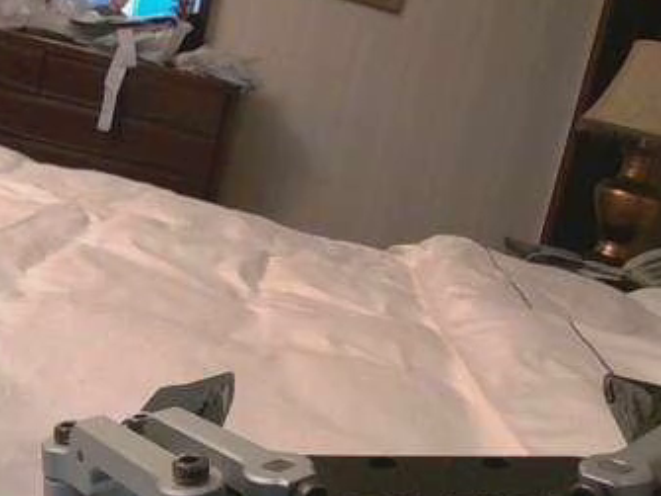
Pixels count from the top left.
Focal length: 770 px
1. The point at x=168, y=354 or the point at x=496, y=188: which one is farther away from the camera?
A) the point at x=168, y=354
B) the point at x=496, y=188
B)
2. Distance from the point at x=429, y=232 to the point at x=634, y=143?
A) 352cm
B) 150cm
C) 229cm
B)
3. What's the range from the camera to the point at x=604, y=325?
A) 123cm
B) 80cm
A)
